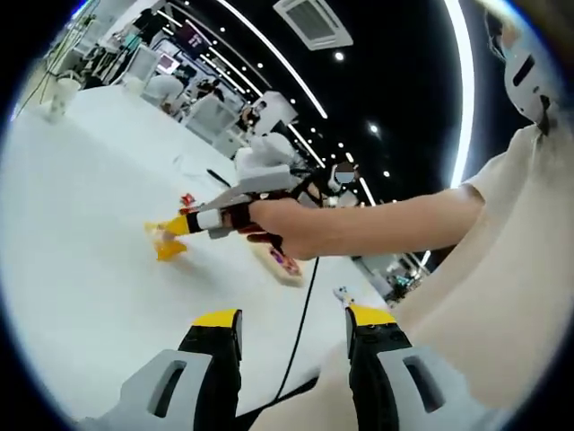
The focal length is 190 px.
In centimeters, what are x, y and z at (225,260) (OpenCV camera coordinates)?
(-13.0, 8.1, 35.9)

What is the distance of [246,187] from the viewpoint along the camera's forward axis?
224 mm

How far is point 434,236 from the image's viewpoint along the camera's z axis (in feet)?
0.63

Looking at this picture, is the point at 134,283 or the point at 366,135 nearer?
the point at 134,283

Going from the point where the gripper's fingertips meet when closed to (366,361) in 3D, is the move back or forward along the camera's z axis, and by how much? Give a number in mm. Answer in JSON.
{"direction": "back", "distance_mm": 67}

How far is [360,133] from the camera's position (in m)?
3.91

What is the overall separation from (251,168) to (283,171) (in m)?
0.04

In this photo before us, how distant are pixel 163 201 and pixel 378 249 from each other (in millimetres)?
391

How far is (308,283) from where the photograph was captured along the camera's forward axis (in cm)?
59.5

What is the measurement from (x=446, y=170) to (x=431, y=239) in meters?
3.81

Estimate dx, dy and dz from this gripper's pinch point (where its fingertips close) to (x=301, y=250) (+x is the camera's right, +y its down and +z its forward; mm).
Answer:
(16, -13, 107)

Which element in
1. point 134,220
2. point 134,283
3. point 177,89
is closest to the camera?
point 134,283

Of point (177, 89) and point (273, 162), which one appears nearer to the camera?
point (273, 162)

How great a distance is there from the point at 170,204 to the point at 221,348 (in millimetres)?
364

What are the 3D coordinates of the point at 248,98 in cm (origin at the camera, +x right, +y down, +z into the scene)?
(-123.8, -359.1, 470.4)

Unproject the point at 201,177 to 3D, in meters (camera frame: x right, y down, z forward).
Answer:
(-0.298, -0.142, 0.575)

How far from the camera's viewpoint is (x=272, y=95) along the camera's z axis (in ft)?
15.09

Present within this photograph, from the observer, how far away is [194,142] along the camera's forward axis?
80.2 centimetres

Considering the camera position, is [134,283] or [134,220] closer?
[134,283]

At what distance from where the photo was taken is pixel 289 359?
261 millimetres

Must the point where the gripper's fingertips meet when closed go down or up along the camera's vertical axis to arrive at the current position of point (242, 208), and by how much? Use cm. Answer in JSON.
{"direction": "up", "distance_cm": 6.4}

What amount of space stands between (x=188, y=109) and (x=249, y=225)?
195.5cm

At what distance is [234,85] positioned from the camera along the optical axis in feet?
14.57

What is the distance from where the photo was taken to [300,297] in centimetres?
48.1

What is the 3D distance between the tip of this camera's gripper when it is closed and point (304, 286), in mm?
458

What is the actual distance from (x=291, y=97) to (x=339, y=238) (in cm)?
574.7

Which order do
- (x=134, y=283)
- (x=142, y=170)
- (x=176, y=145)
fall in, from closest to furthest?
(x=134, y=283) → (x=142, y=170) → (x=176, y=145)
